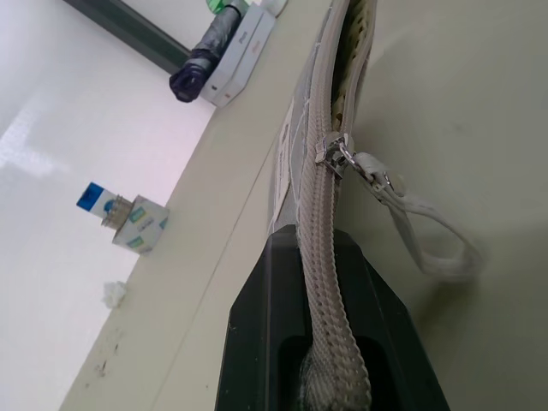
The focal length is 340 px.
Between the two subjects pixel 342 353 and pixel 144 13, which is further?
pixel 144 13

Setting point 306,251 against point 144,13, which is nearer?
point 306,251

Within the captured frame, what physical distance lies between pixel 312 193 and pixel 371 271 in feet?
0.07

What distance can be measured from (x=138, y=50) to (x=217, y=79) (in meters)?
0.49

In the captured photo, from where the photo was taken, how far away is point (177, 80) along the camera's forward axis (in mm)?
552

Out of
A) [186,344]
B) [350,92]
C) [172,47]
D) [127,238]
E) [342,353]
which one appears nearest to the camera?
[342,353]

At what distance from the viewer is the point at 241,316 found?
63 millimetres

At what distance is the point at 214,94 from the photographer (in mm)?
586

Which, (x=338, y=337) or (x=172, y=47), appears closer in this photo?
(x=338, y=337)

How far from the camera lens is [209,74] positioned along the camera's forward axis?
22.42 inches

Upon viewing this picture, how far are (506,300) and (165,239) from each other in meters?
0.48

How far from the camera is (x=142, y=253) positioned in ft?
1.83

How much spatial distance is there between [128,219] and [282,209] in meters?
0.48

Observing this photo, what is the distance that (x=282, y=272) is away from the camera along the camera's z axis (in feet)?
0.22

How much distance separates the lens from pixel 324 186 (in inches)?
2.82

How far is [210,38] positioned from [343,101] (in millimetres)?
566

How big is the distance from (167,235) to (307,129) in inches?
18.34

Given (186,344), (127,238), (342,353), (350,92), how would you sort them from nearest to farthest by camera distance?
(342,353) → (350,92) → (186,344) → (127,238)

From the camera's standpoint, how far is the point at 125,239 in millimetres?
538

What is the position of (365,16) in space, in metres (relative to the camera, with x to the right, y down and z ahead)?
(0.029, -0.060, 0.106)

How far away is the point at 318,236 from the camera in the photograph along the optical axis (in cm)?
6.7

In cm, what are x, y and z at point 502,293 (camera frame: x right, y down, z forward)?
(6.4, 2.4, 9.4)

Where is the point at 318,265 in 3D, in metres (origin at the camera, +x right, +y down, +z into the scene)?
(0.009, 0.011, 0.064)
